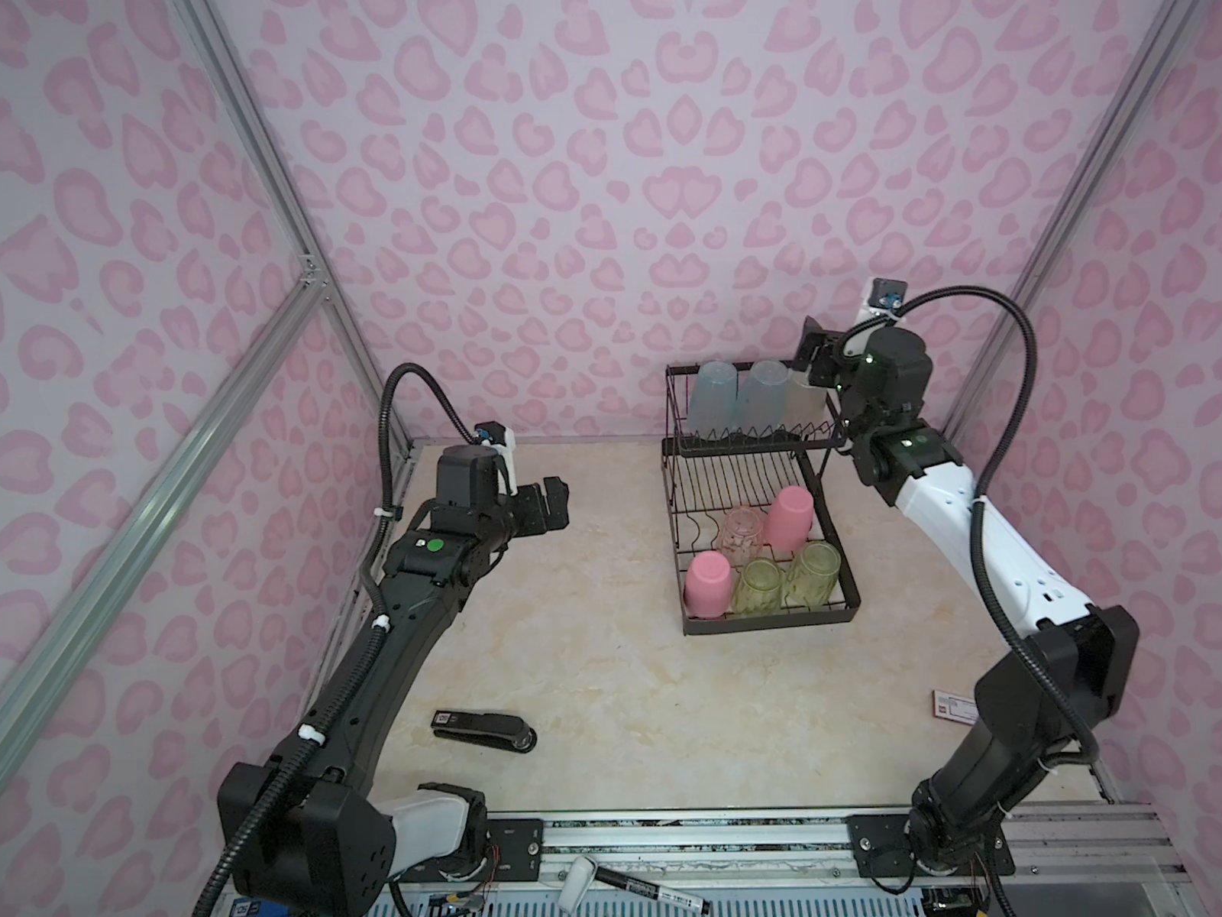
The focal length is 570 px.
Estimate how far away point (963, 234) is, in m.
0.935
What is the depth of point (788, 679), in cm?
90.0
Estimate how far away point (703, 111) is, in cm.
80.9
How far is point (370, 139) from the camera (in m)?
0.819
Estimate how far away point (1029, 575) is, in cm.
48.7
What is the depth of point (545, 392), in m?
1.167
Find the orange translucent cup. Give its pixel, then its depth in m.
(742, 527), 1.017 m
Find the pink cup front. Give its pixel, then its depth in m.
(709, 575), 0.876 m
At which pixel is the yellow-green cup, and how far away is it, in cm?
(809, 404), 95.0 cm
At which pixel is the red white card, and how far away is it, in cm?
(963, 710), 85.8 cm
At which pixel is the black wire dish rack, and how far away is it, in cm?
(757, 525), 103.9 cm
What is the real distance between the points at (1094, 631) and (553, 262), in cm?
87.9
